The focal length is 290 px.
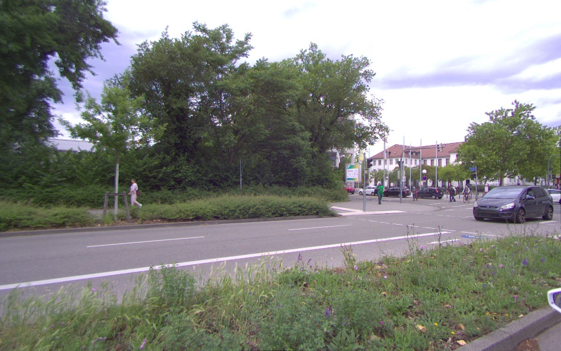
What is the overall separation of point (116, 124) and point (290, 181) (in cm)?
1439

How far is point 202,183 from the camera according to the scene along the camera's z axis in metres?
19.2

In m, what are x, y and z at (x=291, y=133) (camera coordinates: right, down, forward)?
(0.76, -3.70, 24.94)

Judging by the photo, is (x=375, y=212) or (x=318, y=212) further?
(x=375, y=212)

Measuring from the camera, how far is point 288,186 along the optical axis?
22.9m

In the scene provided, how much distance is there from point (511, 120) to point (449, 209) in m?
29.3

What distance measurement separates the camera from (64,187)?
1484cm

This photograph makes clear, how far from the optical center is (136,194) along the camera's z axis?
1554cm

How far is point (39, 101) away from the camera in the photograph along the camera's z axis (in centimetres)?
3109

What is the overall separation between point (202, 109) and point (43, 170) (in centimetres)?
885

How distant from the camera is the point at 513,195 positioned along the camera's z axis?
13.2 meters

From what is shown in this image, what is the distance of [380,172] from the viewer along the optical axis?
70.6 meters

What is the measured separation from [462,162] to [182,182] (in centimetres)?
3938

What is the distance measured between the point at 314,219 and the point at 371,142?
24517 millimetres

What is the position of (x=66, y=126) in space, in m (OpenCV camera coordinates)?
(-7.46, -1.69, 9.93)

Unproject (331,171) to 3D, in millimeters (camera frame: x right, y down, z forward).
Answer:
(4336, -547, 25770)

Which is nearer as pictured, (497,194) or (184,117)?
(497,194)

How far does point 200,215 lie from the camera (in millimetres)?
12222

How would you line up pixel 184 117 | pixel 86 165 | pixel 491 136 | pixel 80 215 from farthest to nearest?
pixel 491 136 > pixel 184 117 > pixel 86 165 > pixel 80 215

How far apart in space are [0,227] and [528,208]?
20.5 m

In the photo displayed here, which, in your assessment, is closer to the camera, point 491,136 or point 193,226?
point 193,226

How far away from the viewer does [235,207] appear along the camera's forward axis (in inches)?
497

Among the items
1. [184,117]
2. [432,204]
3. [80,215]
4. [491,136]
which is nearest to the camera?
[80,215]
